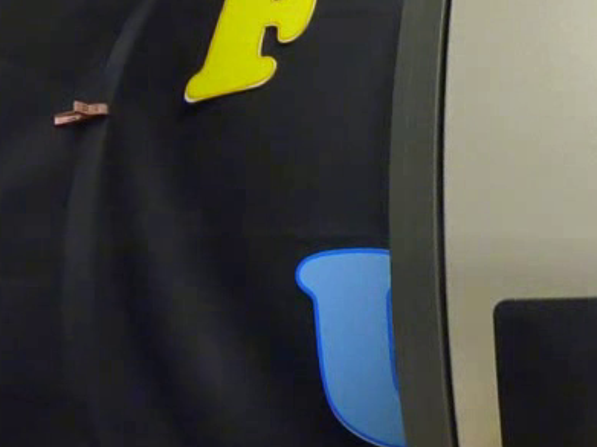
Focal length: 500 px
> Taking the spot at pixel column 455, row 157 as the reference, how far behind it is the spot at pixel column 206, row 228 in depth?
Around 664 mm, I think.
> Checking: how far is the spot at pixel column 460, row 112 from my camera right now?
Close to 141 mm.
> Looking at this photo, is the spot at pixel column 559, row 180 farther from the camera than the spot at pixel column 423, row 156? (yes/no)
No
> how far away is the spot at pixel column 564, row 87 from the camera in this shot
Approximately 127 mm.
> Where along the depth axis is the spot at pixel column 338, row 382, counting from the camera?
667 mm.
